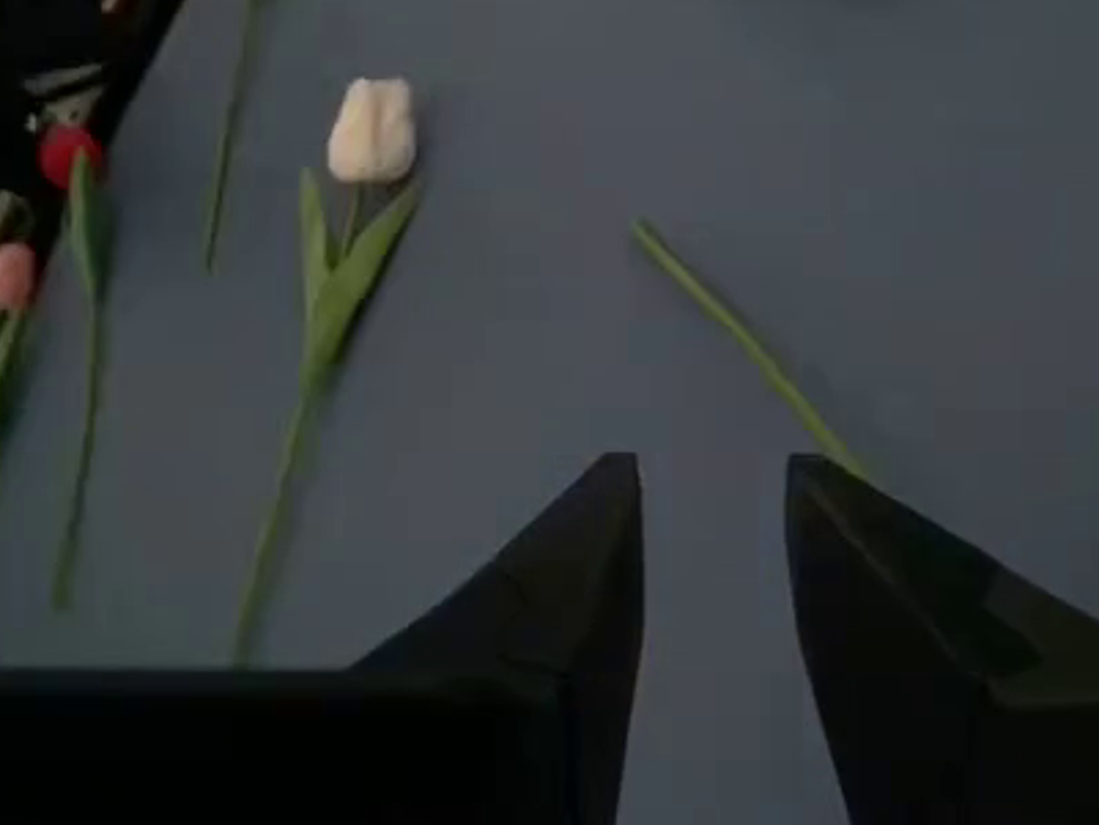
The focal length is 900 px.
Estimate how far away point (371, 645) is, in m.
0.303
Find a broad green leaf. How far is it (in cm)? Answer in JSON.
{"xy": [349, 280], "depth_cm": 35.7}
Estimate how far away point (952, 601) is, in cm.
6.8
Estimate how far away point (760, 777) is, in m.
0.209
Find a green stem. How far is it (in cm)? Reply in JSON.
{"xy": [661, 253], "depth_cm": 27.5}
